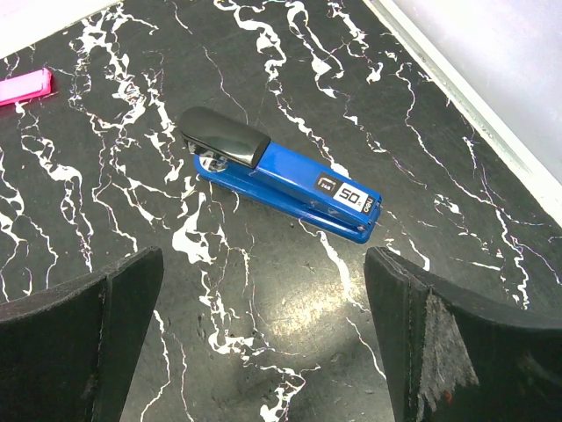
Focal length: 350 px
> What's the distance to the point at (209, 21) from the camera position?
341 mm
> Less than 200 mm from the camera: is that where the point at (320, 50) is? Reply YES or NO.
NO
> the depth at the point at (517, 120)?
275 mm
> Could you check which is nearer to the camera, the point at (176, 46) or the point at (475, 22)?
the point at (475, 22)
> Please report the distance between the lens and the point at (225, 381).
228 mm
> I'd like the distance from the camera to the point at (270, 200).
258 mm
> Could you tell me how far apart the point at (475, 22) and the point at (270, 200) really are?
225 mm
